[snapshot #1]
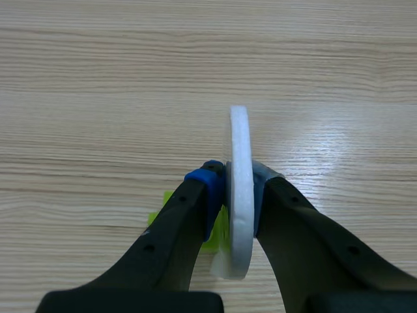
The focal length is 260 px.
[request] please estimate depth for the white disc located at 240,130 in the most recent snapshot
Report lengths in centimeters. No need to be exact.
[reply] ~10cm
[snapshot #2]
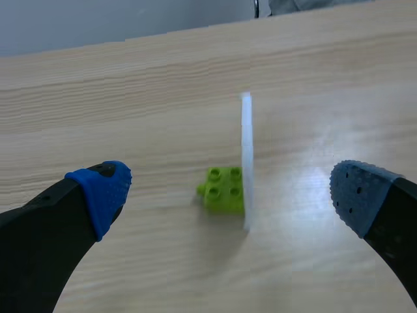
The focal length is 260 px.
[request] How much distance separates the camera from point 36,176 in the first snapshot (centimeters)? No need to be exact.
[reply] ~19cm
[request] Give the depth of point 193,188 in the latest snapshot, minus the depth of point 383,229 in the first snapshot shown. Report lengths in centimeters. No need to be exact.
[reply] 6cm
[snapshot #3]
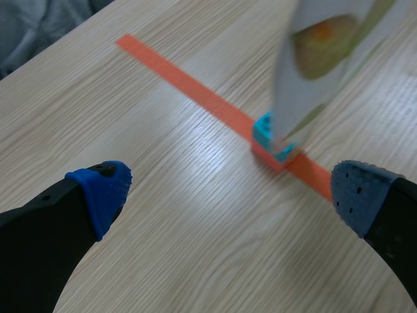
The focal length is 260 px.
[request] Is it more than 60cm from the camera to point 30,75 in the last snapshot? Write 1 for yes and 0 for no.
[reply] 0
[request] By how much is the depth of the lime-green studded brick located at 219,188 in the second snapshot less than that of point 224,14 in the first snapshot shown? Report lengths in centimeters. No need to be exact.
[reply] 6cm
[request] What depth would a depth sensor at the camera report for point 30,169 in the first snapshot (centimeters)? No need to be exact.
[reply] ~19cm
